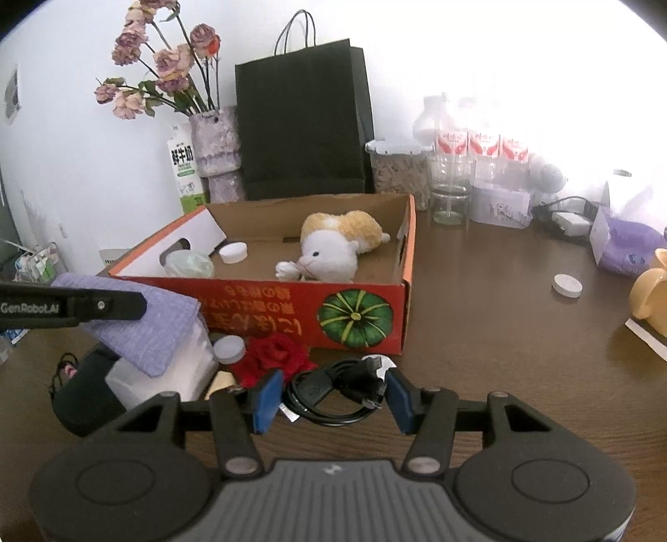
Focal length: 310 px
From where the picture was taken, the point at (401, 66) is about 0.471 m away.
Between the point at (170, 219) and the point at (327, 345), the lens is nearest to the point at (327, 345).
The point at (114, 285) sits 0.175 m from the camera.
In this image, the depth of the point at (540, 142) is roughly 0.455 m.
